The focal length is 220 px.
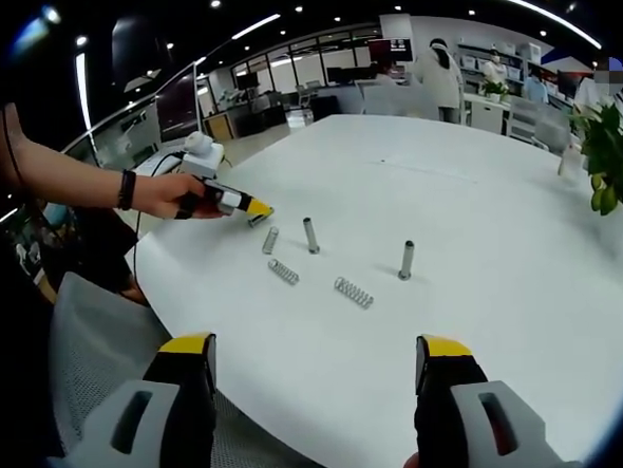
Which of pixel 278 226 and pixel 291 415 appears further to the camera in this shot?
pixel 278 226

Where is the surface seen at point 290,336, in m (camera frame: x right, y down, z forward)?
(-0.024, 0.117, 0.236)

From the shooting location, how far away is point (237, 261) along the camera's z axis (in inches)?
13.83

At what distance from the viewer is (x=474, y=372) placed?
2.26 inches

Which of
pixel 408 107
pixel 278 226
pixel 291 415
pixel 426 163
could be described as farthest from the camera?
pixel 408 107

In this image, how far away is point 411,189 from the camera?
0.418 meters

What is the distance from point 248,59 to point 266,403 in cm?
687.4

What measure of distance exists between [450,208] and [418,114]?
104.4 cm

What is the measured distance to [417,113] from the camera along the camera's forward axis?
106.9cm

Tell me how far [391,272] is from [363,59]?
238.81 inches

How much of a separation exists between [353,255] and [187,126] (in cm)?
59.5

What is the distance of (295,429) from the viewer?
152 millimetres

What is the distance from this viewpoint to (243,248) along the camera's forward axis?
373 mm

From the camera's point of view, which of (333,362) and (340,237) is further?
(340,237)

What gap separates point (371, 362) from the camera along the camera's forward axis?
0.194 metres

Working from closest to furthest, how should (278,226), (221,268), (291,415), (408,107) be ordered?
(291,415), (221,268), (278,226), (408,107)

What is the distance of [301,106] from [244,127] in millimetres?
1499

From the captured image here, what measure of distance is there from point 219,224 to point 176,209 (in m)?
0.135

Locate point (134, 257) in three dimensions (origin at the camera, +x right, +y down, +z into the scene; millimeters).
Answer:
(-436, 53, 422)

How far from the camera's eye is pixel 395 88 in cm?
104.2

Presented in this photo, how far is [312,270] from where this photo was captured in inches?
12.11

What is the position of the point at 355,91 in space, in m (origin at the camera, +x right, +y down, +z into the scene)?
(0.876, -2.876, 3.784)

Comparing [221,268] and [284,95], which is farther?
[284,95]
